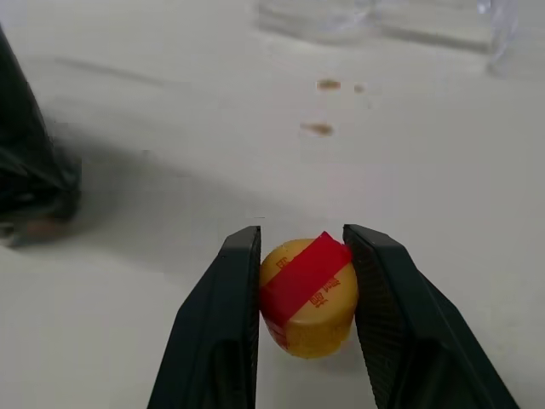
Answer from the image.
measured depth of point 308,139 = 20.0 cm
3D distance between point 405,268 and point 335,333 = 2.4 cm
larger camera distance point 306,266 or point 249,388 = point 306,266
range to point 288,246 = 9.0 cm
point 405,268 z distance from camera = 7.1 cm
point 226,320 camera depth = 6.3 cm
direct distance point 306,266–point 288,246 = 0.8 cm
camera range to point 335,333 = 8.2 cm
